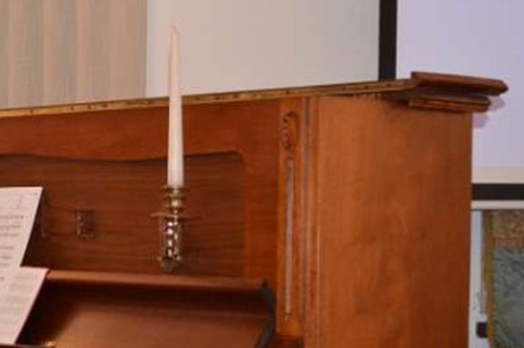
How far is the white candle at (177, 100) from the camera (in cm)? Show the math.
Edge pixels: (176, 29), (176, 190)
Actual size ≈ 26.4 cm
Size in pixels = 190 - 29 = 161 px
Focal length ≈ 1600 px
Depth = focal length · actual size / size in pixels = 1600 · 26.4 / 161 = 262.4 cm
